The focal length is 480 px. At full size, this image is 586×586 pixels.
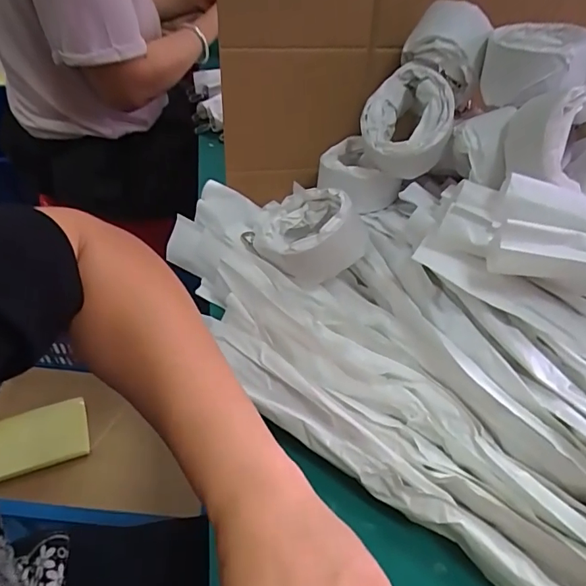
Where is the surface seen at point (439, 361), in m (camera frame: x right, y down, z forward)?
(0.122, 0.057, 0.399)

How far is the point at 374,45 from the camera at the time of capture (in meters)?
0.529

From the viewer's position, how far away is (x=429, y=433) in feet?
1.303

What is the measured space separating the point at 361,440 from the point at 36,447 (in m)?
0.980

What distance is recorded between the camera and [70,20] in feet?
2.250

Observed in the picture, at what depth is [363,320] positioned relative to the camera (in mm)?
450

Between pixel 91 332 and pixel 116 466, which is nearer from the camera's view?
pixel 91 332

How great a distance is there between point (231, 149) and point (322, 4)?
24.5cm

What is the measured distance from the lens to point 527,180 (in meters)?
0.372

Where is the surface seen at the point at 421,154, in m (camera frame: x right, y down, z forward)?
(0.121, -0.130, 0.449)

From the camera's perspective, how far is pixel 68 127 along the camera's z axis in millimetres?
814

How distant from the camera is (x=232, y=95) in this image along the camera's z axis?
541 millimetres

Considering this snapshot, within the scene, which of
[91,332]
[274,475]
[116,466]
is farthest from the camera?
[116,466]

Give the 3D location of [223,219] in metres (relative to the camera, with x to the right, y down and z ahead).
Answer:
(-0.083, -0.088, 0.571)

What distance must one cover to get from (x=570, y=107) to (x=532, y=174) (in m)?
0.058

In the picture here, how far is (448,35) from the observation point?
44.0cm

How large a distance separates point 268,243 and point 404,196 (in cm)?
15.1

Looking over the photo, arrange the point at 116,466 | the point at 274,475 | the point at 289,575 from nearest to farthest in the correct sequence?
1. the point at 289,575
2. the point at 274,475
3. the point at 116,466

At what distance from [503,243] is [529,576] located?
0.764ft

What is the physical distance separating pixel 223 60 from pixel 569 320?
0.449 m

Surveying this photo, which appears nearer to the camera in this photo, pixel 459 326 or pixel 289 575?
pixel 289 575

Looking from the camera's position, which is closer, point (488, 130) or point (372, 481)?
point (372, 481)

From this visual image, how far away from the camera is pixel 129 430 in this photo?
113.6 cm
